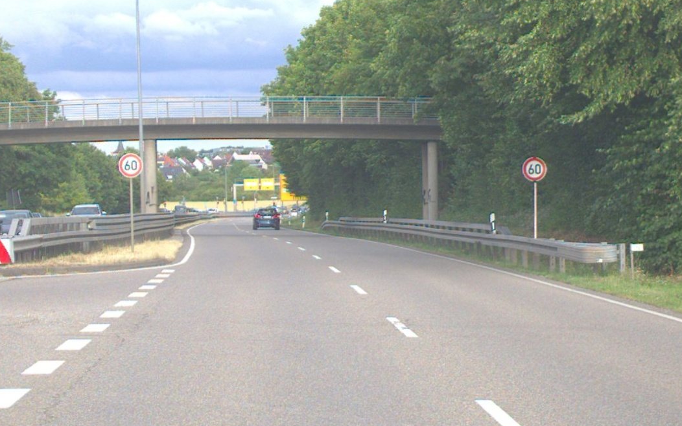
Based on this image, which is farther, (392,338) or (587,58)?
(587,58)

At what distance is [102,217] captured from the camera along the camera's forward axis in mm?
65000

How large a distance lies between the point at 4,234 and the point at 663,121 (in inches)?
563

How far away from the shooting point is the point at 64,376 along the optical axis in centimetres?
1907

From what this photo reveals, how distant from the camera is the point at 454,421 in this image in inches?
605

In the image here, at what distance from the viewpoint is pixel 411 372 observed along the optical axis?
19.7m

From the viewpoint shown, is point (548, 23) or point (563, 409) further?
point (548, 23)

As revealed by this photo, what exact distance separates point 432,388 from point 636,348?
5363mm

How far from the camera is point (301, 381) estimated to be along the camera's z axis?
18.6 m

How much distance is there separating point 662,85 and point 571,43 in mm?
2158

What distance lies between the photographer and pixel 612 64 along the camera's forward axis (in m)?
47.9

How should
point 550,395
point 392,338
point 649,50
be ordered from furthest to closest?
1. point 649,50
2. point 392,338
3. point 550,395

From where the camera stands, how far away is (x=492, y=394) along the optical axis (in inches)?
688

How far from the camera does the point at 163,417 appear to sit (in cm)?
1556

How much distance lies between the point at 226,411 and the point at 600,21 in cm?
3300

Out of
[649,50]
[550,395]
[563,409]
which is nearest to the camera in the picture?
[563,409]

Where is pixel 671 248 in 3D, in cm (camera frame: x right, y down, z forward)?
(730, 78, 4932)

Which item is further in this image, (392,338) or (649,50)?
(649,50)

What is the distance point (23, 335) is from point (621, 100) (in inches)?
980

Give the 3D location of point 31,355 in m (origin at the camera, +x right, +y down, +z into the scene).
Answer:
(-3.01, 1.38, 21.48)

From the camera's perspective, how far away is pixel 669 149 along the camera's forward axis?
48.1 metres

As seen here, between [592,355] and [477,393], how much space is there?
4580 mm

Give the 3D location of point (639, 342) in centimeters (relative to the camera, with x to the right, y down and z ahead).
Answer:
(321, 138, 2397)
